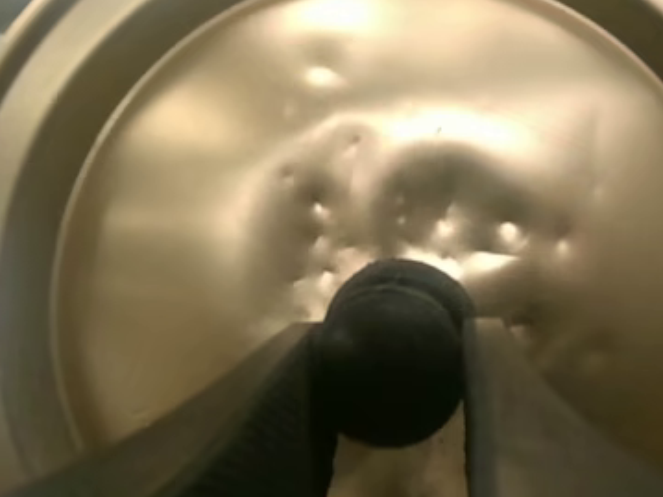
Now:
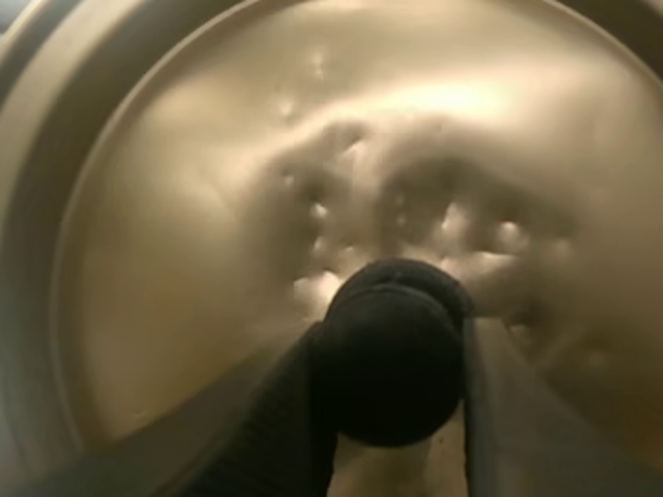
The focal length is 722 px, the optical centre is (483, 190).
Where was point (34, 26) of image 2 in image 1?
moved
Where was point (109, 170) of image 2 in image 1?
moved
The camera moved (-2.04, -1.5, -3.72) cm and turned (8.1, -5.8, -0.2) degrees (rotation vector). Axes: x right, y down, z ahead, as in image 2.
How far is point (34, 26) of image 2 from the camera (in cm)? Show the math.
In image 1: it moved, so can't triangulate
Depth ~ 13.4 cm
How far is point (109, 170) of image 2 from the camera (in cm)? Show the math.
In image 1: it moved, so can't triangulate
Depth ~ 14.3 cm
